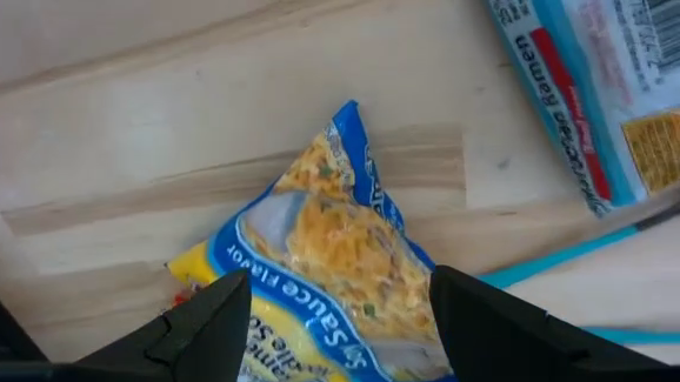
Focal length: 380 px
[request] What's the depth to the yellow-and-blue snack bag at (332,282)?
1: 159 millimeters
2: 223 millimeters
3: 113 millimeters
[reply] 1: 159 millimeters
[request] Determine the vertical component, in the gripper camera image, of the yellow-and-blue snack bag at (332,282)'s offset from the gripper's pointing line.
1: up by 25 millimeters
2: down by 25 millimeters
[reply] 2: down by 25 millimeters
